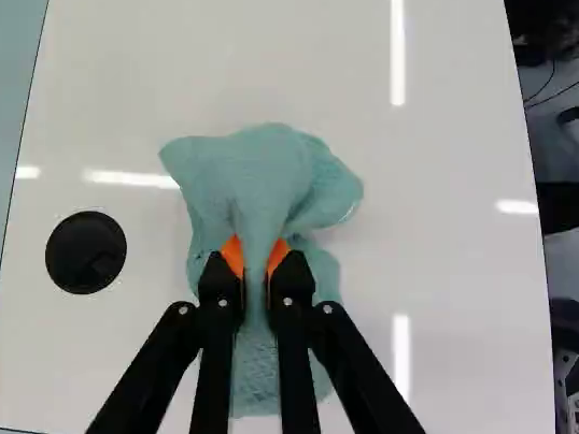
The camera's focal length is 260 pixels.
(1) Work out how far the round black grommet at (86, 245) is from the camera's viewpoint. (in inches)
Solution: approximately 11.1 inches
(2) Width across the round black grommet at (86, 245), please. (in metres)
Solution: approximately 0.091 metres
